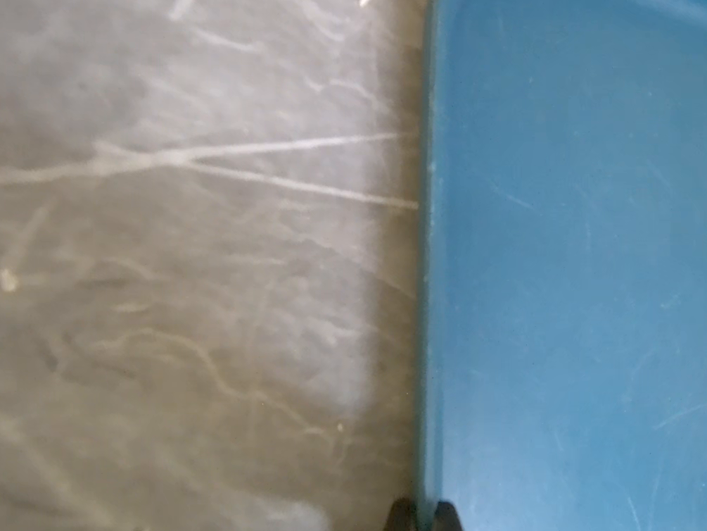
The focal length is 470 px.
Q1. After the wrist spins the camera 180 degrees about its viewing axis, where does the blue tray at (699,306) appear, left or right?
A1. Left

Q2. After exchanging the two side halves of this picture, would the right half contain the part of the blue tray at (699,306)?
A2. No

